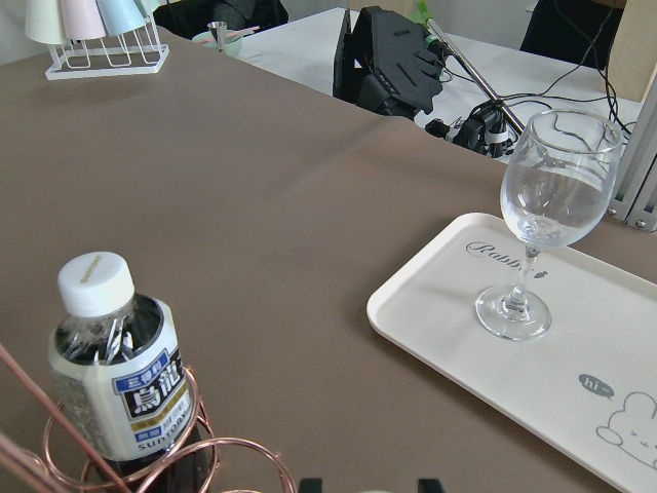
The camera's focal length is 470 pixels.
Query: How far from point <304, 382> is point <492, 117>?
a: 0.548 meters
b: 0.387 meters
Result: a
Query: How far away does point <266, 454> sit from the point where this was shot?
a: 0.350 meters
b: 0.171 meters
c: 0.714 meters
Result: a
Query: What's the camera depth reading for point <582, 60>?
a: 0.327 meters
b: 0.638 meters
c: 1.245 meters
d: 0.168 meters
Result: c
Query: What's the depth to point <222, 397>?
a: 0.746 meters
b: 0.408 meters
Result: b
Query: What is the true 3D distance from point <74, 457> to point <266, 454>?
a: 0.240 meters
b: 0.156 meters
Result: b
